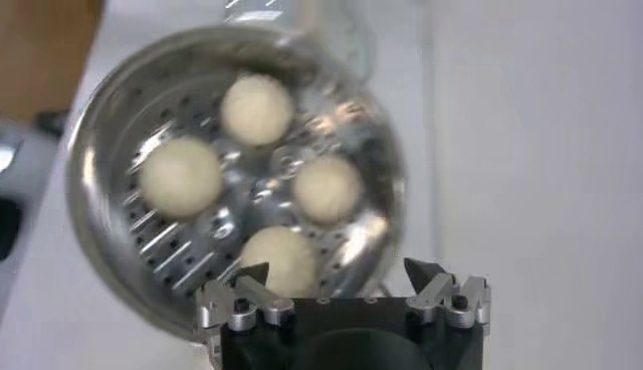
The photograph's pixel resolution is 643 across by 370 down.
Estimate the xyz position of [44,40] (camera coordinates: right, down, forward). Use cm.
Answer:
(-100.2, -53.9, 117.6)

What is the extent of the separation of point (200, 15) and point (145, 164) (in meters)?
0.378

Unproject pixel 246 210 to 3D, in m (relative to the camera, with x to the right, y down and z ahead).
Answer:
(-0.082, 0.020, 0.352)

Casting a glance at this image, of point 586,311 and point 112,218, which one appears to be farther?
point 586,311

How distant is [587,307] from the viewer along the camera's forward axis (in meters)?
0.449

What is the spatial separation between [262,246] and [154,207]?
114 millimetres

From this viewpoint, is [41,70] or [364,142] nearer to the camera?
[364,142]

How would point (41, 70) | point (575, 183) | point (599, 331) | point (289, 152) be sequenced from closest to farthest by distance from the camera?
point (289, 152), point (599, 331), point (575, 183), point (41, 70)

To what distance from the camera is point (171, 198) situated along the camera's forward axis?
11.96 inches

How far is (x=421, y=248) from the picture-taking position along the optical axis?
0.565 metres

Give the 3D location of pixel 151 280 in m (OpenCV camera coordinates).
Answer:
(-0.161, 0.082, 0.305)

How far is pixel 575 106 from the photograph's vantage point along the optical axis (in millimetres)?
502

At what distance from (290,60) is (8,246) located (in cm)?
86.7

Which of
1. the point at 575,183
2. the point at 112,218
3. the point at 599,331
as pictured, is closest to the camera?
the point at 112,218

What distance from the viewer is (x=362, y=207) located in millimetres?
361

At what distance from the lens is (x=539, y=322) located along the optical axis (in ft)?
1.564

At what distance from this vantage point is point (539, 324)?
1.562 ft

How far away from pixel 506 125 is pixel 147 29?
2.013 feet

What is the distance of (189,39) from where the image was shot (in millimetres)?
310

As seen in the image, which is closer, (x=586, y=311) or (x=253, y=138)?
(x=253, y=138)

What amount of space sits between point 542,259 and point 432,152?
0.255m

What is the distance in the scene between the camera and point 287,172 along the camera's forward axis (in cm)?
37.8

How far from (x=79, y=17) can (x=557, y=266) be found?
1.660m
